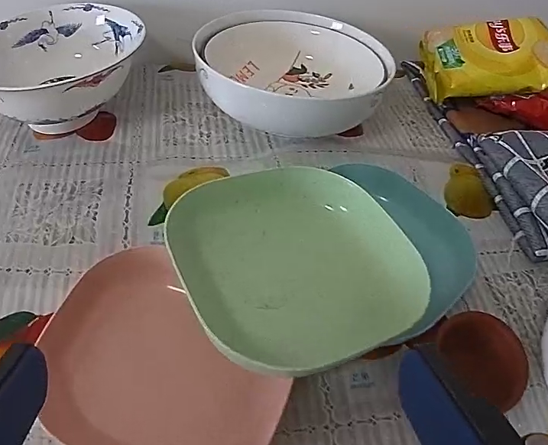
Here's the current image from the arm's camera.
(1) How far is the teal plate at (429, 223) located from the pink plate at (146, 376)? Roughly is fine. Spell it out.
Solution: nine inches
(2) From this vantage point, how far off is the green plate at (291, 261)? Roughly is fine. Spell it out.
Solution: eleven inches
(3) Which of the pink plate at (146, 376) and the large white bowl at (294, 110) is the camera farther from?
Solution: the large white bowl
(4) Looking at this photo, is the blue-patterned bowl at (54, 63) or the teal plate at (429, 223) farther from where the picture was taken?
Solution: the blue-patterned bowl
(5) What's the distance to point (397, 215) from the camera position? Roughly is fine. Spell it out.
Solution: fifteen inches
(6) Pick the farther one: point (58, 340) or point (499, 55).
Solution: point (499, 55)
